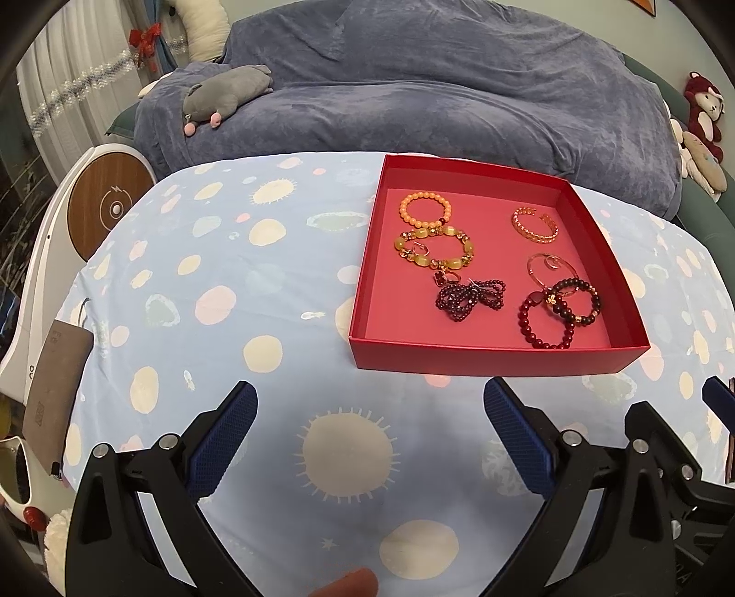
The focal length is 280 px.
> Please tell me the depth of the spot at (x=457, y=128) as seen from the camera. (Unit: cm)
67.2 centimetres
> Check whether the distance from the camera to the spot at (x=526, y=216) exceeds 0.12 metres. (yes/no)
yes
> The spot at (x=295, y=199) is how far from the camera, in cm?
33.9 centimetres
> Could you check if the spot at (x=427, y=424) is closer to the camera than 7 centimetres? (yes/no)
no
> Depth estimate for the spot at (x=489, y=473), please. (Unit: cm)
15.0 centimetres
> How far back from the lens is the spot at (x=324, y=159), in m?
0.405 metres
